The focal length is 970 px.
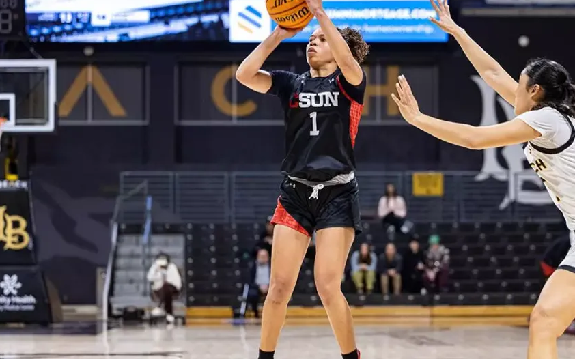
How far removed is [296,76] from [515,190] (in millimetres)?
17537

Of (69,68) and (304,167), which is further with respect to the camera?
(69,68)

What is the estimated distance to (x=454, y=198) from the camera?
22290 millimetres

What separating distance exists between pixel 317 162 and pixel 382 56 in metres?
19.3

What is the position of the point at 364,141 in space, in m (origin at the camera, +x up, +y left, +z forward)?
(0.98, -1.98, 24.86)

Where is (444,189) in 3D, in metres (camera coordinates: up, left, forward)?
(-0.23, -3.67, 22.42)

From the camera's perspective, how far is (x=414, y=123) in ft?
14.1

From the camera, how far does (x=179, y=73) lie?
81.0 feet

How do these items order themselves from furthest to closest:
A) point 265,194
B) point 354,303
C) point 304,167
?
point 265,194
point 354,303
point 304,167

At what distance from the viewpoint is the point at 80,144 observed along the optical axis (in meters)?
24.7

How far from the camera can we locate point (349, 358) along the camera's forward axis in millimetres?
5422

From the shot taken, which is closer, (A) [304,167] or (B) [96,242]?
(A) [304,167]

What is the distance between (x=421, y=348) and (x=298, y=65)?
14.5 m

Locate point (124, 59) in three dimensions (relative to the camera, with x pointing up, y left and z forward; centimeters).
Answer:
(306, 413, 2456)

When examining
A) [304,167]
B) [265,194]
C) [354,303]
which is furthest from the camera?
[265,194]

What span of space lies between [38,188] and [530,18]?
13255mm

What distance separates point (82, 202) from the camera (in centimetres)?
2412

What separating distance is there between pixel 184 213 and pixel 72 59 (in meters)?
5.29

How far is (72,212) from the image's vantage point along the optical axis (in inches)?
950

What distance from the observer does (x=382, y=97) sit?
25.0 meters

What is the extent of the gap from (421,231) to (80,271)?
8576 mm

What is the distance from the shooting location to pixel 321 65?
5487 mm

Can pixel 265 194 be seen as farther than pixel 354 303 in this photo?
Yes
